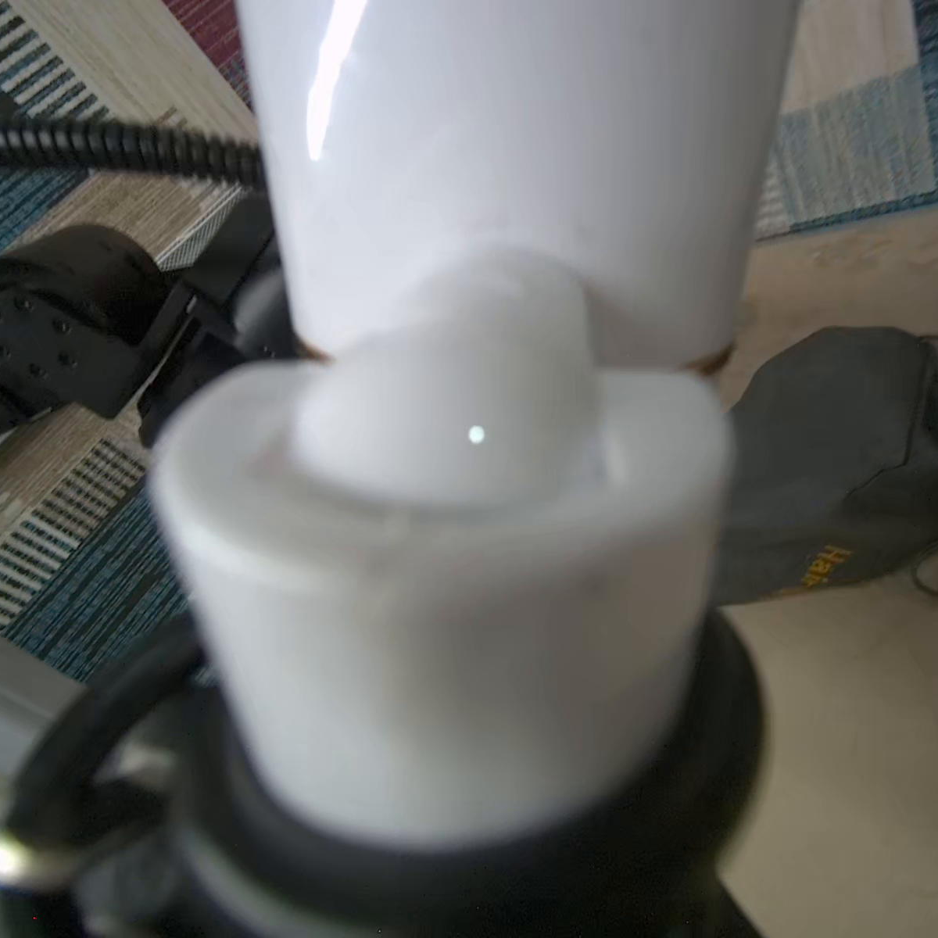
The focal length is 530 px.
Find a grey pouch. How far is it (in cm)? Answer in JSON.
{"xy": [853, 490], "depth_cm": 26.9}
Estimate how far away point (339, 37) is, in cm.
5.6
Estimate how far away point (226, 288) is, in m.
0.246
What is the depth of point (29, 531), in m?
0.638
